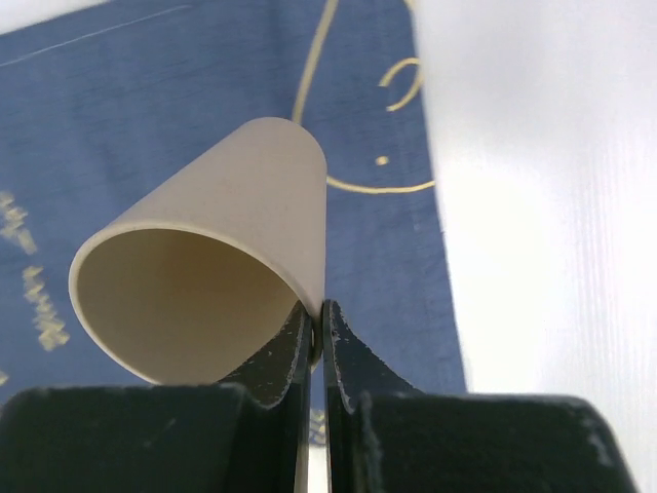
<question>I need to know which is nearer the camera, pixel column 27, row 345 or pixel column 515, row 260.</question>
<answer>Pixel column 515, row 260.</answer>
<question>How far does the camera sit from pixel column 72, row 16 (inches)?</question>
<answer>Roughly 12.3in.</answer>
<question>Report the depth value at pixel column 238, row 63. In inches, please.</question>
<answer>Roughly 12.0in.</answer>
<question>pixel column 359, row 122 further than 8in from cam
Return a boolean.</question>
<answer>True</answer>
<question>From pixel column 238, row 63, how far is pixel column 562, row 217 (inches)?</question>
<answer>Roughly 10.8in.</answer>
